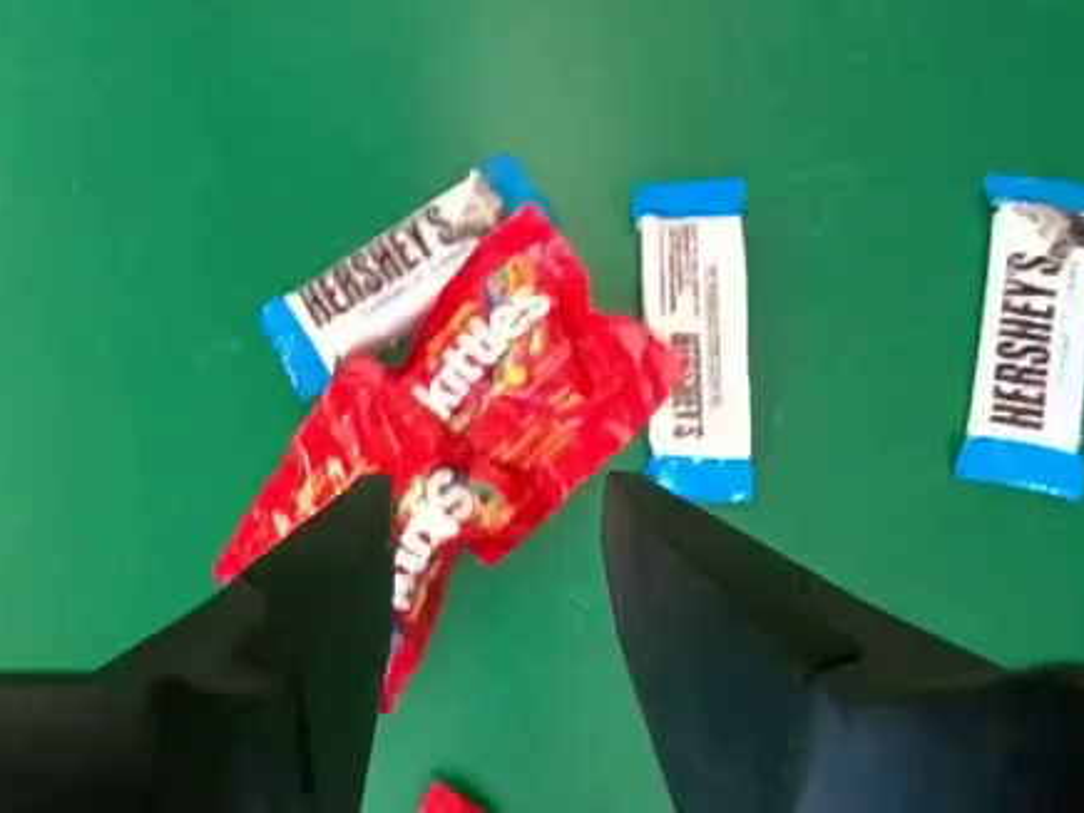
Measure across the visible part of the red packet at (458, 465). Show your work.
Real span ≈ 7.3 cm
Edges: (344, 363), (531, 531)
Span in the image = √((531 - 344)² + (531 - 363)²) = 251 px
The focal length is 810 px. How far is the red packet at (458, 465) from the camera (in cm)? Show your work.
Distance from the camera = focal length × real span / span in the image = 810 × 7.3 / 251 = 23.6 cm
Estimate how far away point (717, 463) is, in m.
0.234
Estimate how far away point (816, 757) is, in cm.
5.8
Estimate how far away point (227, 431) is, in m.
0.250
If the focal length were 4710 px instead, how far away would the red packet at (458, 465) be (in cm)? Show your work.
Distance from the camera = focal length × real span / span in the image = 4710 × 7.3 / 251 = 137.0 cm
